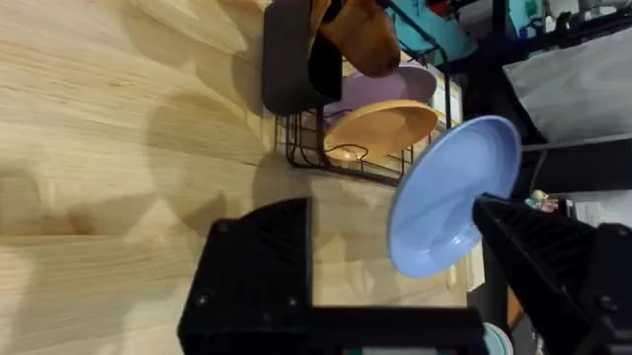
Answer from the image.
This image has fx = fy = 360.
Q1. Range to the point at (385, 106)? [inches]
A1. About 17.9 inches

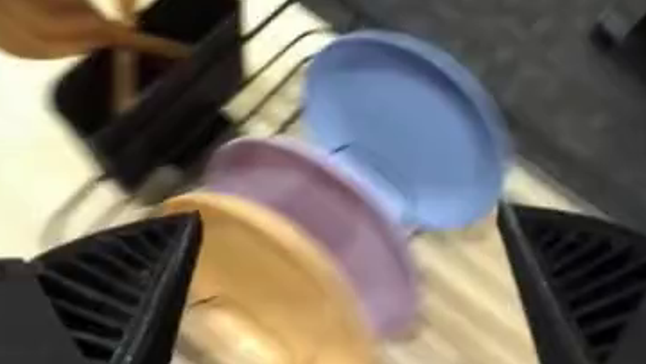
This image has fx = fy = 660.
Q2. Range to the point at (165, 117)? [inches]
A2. About 18.9 inches

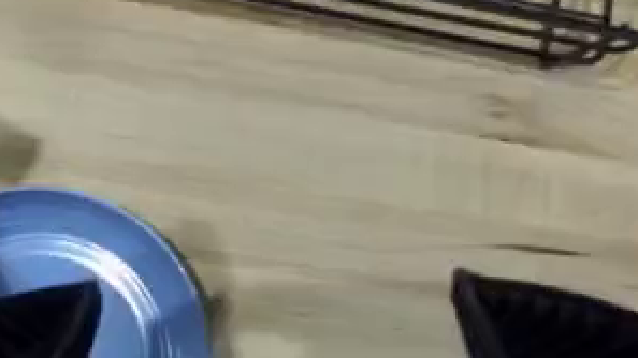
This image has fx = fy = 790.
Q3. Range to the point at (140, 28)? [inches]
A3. About 17.1 inches

